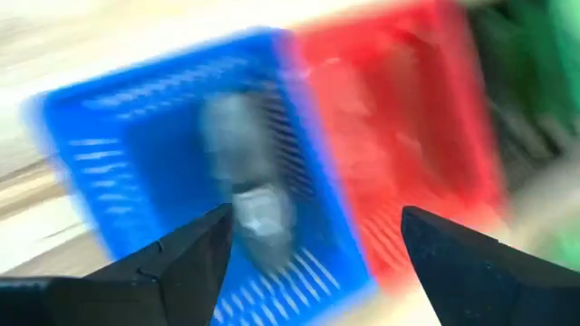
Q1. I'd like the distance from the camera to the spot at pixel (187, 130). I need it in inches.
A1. 7.4 inches.

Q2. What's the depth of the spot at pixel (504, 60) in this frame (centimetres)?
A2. 28.5 centimetres.

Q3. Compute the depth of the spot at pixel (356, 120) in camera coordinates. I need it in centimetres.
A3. 23.3 centimetres.

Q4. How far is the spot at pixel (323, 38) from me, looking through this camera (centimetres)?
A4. 20.4 centimetres.

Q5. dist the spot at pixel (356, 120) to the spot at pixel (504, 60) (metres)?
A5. 0.180 metres.

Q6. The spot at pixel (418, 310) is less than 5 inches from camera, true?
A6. No.

